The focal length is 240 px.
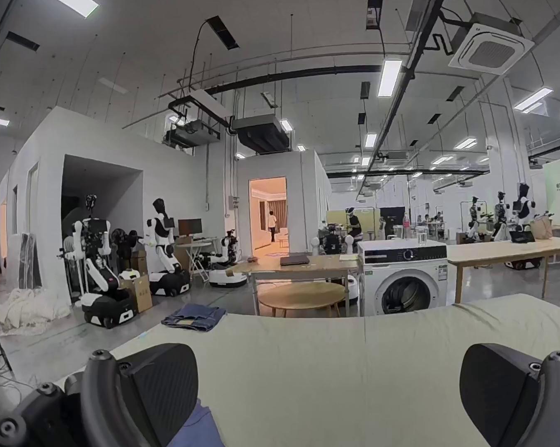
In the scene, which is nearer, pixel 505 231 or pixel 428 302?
pixel 428 302

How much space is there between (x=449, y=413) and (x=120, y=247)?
4.94 meters

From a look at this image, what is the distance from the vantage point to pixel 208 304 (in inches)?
121.10

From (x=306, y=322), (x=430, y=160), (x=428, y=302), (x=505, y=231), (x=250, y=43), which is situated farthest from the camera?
(x=430, y=160)

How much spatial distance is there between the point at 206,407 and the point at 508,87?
8.75 metres

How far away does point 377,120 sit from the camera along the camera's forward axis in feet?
26.61

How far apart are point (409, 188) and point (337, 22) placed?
222.52 inches

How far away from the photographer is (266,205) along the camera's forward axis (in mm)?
6994

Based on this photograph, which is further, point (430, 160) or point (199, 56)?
point (430, 160)

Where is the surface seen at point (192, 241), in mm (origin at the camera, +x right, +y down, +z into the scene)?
(-1927, 373, 4992)

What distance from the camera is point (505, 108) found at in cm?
396.6

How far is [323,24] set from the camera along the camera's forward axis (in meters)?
3.78

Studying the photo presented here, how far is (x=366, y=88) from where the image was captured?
6215mm

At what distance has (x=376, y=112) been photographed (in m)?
7.62

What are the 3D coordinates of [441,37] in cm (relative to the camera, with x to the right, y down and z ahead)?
(229.3, -297.1, 227.5)

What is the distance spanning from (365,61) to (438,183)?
4921mm

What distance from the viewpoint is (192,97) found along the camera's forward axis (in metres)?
3.74

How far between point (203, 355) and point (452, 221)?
815.5 cm

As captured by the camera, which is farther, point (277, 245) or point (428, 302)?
point (277, 245)

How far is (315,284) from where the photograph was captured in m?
2.22

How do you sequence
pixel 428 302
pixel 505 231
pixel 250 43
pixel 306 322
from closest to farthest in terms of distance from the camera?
pixel 306 322, pixel 428 302, pixel 505 231, pixel 250 43

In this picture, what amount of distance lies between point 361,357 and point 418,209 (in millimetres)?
7835

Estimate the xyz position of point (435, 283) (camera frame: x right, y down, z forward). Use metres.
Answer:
(1.014, 0.404, 1.285)
